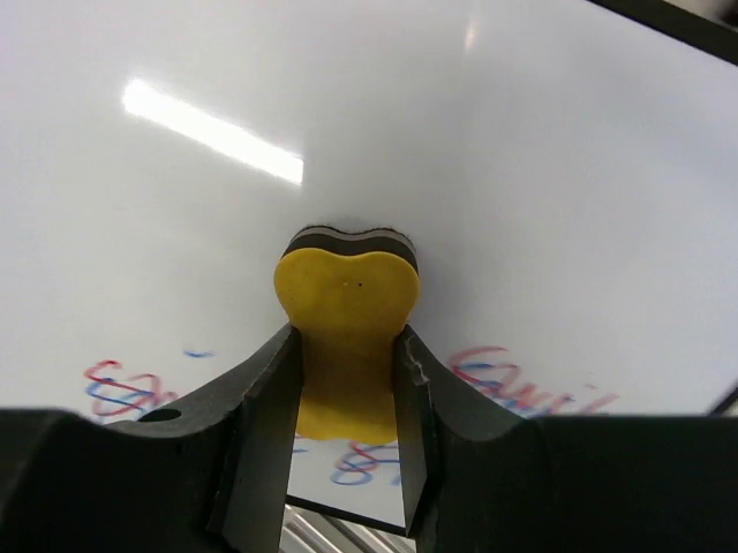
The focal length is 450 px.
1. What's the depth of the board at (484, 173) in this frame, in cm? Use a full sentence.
Measured from the camera, the board at (484, 173) is 14.1 cm away.
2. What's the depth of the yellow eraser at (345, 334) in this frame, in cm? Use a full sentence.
Measured from the camera, the yellow eraser at (345, 334) is 13.1 cm away.
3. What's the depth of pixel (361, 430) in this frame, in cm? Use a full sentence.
Measured from the camera, pixel (361, 430) is 14.8 cm away.
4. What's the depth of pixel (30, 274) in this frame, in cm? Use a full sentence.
Measured from the camera, pixel (30, 274) is 15.2 cm away.
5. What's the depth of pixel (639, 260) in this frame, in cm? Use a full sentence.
Measured from the camera, pixel (639, 260) is 15.5 cm away.
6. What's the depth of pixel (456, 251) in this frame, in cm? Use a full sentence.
Measured from the camera, pixel (456, 251) is 15.4 cm away.
